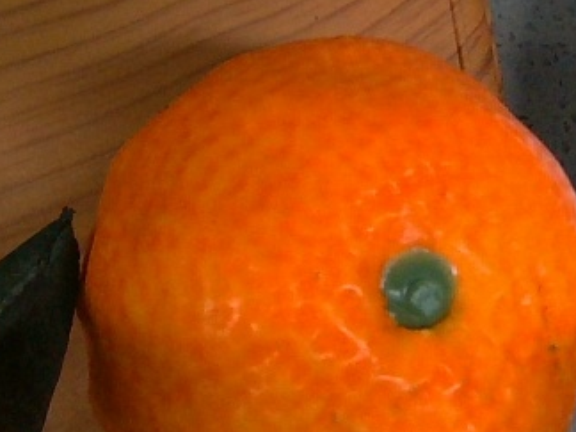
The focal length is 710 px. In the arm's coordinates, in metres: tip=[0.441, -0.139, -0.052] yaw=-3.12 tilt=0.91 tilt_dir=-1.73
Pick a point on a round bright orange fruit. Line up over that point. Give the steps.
Round bright orange fruit: pixel (342, 288)
Spot straight below the gripper: (375, 249)
Gap right in the picture ≈ -0.012 m
Gap up in the picture ≈ -0.009 m
Picture right, in the arm's axes = (cos(yaw), sin(yaw)) = (cos(-3.12), sin(-3.12)) = (-1.000, -0.022)
Picture up, in the arm's axes = (-sin(yaw), cos(yaw)) = (0.022, -1.000)
Move = gap right × picture right + gap up × picture up = -0.012 × (-1.000, -0.022) + (-0.009) × (0.022, -1.000) = (0.012, 0.009) m
Target = tip + move = (0.441, -0.139) + (0.012, 0.009) = (0.453, -0.130) m
Distance to move = √(0.012² + 0.009²) = 0.015 m
Lined up before the move (within 0.02 m)? 0.015 < 0.02, so yes
